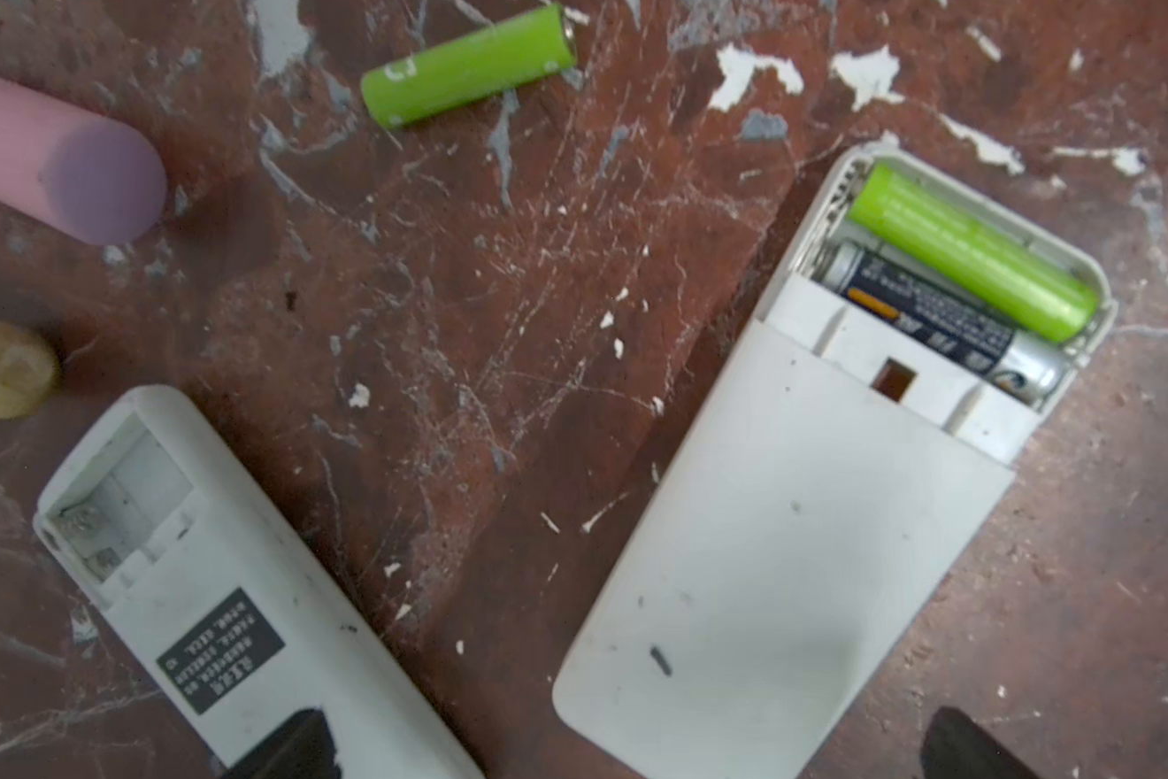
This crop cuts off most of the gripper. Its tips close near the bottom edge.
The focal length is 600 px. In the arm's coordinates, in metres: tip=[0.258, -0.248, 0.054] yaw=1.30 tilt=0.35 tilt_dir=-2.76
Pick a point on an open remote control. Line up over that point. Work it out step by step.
Open remote control: pixel (777, 577)
Spot straight below the gripper: (655, 643)
Offset right in the image ≈ 0.024 m
Offset up in the image ≈ 0.016 m
Image right, in the arm's axes = (cos(yaw), sin(yaw)) = (cos(1.30), sin(1.30)) = (0.267, 0.964)
Image up, in the arm's axes = (-sin(yaw), cos(yaw)) = (-0.964, 0.267)
Move = offset right · image right + offset up · image up = 0.024 · (0.267, 0.964) + 0.016 · (-0.964, 0.267) = (-0.009, 0.027) m
New position = tip + move = (0.258, -0.248) + (-0.009, 0.027) = (0.249, -0.221) m
Distance to move = √((-0.009)² + 0.027²) = 0.028 m
Lined up to begin with (within 0.02 m)? 0.028 ≥ 0.02, so no
